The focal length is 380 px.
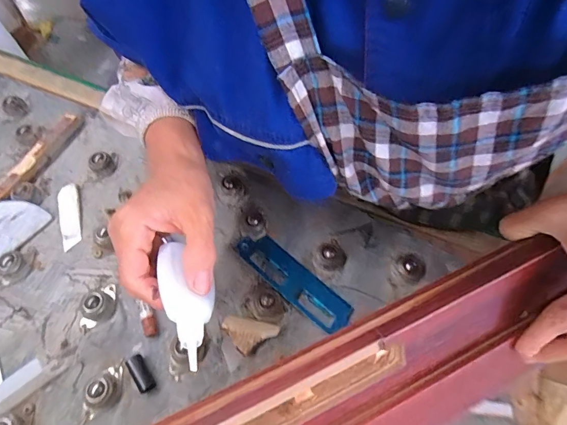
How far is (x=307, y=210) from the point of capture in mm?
429

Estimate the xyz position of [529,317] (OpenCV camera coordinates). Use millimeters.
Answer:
(180, 77, 285)

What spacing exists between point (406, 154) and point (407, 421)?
0.704ft

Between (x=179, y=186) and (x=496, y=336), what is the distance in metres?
0.25

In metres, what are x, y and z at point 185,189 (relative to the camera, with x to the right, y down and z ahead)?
(-0.070, -0.016, 0.268)

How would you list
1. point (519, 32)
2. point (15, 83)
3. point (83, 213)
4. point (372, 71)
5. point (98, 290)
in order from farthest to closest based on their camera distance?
point (15, 83) > point (83, 213) > point (98, 290) > point (372, 71) > point (519, 32)

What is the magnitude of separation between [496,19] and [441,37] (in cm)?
2.6

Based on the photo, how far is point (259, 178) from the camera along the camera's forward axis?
17.42 inches

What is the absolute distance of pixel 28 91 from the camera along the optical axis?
0.51m

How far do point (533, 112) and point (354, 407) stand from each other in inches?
7.90

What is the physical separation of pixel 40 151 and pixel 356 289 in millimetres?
392

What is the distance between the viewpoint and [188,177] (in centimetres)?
27.4

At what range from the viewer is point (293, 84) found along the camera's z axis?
231 millimetres

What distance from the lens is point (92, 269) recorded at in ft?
1.26

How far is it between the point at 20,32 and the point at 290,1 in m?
2.16

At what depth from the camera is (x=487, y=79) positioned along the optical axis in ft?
0.69

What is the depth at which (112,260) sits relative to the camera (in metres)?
0.39

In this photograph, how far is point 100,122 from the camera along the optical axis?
481 millimetres

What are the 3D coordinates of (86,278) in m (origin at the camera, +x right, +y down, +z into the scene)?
(-0.200, 0.067, 0.378)

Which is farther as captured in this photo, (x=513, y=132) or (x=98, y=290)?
(x=98, y=290)

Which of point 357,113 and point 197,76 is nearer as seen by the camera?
point 357,113

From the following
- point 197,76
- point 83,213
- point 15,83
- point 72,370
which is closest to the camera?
point 197,76

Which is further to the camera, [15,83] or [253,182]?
[15,83]
